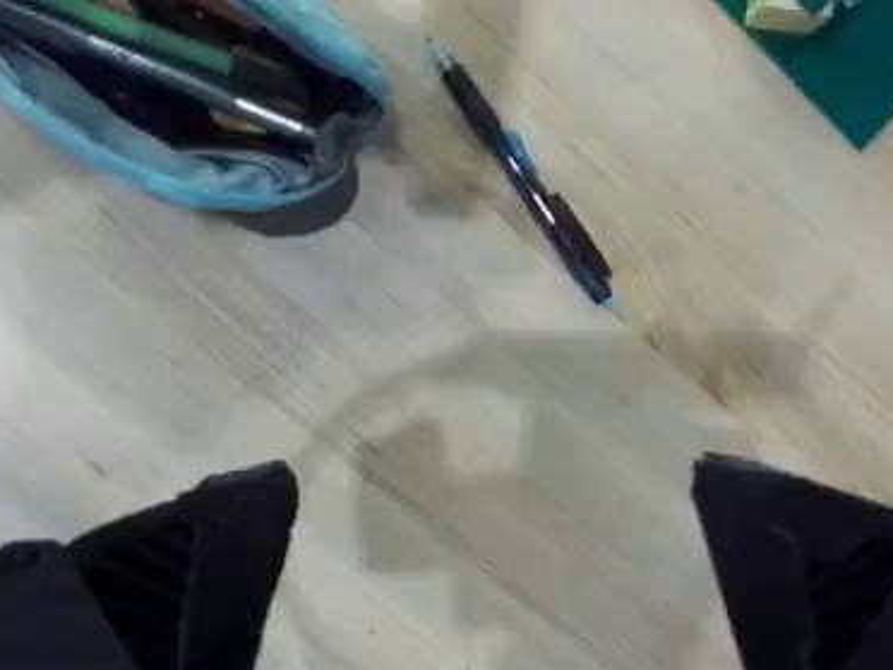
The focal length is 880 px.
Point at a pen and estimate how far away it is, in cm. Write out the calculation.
Location: (526, 176)
Edge pixels: (432, 48), (611, 298)
Span in the image = sqrt((611 - 432)^2 + (298 - 48)^2) = 307 px
True span ≈ 14.1 cm
Distance from the camera = focal length * true span / span in the image = 880 * 14.1 / 307 = 40.4 cm
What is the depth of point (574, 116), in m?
0.411
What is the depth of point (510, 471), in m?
0.425
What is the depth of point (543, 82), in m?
0.409
